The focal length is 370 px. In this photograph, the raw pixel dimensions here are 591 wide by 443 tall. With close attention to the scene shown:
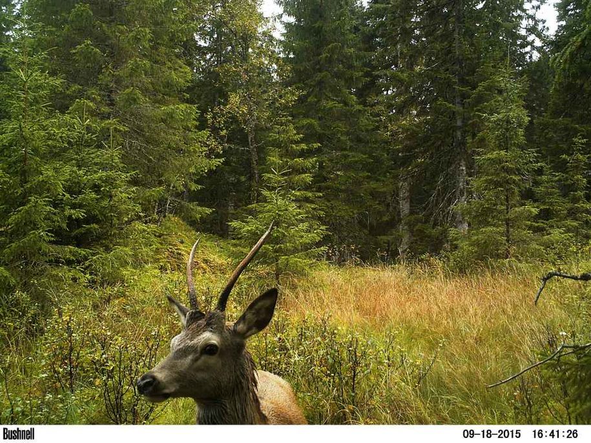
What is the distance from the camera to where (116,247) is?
5641 millimetres

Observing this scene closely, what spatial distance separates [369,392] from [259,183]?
36.8 ft

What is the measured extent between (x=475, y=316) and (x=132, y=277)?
16.8ft

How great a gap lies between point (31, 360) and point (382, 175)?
12.0 m

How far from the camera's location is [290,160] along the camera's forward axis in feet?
34.0

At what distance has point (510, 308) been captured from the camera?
14.9 ft

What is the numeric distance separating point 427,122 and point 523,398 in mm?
10622

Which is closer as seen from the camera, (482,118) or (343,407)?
(343,407)

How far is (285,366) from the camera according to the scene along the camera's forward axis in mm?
3562

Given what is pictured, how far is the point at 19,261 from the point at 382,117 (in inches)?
465

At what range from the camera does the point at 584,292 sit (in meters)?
4.36

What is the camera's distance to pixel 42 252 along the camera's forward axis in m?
4.77

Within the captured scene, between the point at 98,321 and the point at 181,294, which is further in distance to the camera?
the point at 181,294

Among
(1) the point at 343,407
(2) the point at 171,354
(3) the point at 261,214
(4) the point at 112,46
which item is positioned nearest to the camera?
(2) the point at 171,354

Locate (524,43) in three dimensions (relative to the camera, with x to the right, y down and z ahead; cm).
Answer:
(918, -713, 1487)

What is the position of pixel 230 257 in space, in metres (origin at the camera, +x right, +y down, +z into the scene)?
(-1.29, 0.71, 7.36)

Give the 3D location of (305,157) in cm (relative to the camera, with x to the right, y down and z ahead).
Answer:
(37, -228, 1331)

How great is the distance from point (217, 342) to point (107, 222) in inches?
175

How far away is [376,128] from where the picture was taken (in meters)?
14.9

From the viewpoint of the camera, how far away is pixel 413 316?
482cm

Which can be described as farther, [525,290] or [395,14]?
[395,14]

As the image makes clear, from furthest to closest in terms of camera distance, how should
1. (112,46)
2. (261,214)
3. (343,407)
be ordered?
1. (112,46)
2. (261,214)
3. (343,407)

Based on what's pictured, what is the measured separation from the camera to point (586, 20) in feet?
15.3
